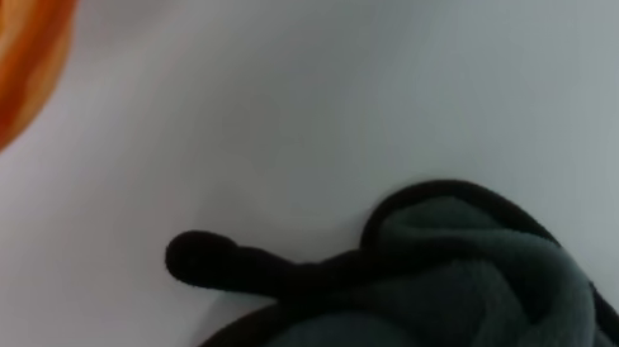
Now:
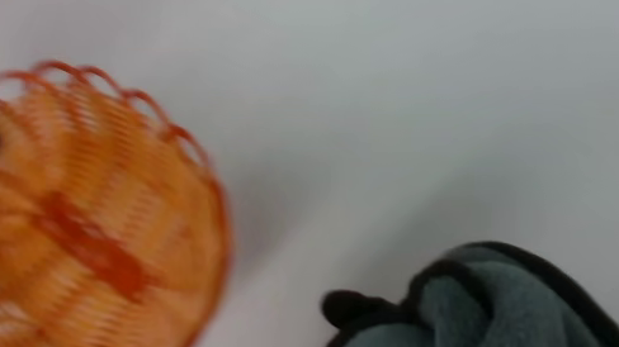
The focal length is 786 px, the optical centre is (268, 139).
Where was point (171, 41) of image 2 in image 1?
out of view
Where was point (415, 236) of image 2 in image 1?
[404, 0]
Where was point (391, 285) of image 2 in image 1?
[357, 77]
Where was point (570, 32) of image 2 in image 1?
out of view
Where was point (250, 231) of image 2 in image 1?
out of view
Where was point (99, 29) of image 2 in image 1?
out of view
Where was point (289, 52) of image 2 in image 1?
out of view
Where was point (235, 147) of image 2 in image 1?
out of view
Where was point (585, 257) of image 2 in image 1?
out of view
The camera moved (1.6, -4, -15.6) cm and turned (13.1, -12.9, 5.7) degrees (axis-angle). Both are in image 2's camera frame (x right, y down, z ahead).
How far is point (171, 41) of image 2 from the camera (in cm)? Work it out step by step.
In image 1: out of view, so can't triangulate
Estimated depth ≈ 44.3 cm
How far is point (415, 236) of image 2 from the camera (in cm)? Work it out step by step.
In image 1: (404, 0)
Lens distortion: small
Corrected for the turn = (404, 0) rotated by (-13.1, 12.9, -5.7) degrees = (587, 156)
Parallax in x = 587 − 415 = 172 px
Pixels from centre = 587 − 268 = 319 px
Depth = (focal length × move right − pixels from centre × move ahead) ÷ parallax = (786 × 1.6 − 319 × (-15.6)) ÷ 172 = (1257.6 − (-4976.4)) ÷ 172 = 6234 ÷ 172 = 36.2 cm
